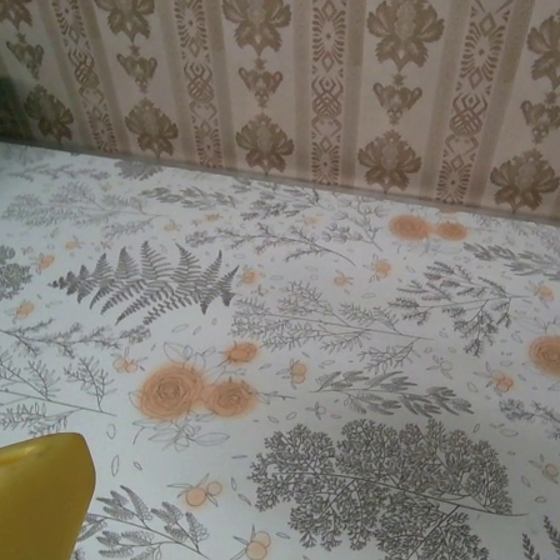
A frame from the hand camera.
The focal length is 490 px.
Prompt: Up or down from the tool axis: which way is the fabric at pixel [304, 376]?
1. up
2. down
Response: 2

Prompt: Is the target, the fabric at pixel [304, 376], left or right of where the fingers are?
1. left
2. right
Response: 1

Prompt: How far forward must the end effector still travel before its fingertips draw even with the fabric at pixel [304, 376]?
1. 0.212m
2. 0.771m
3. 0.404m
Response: 1

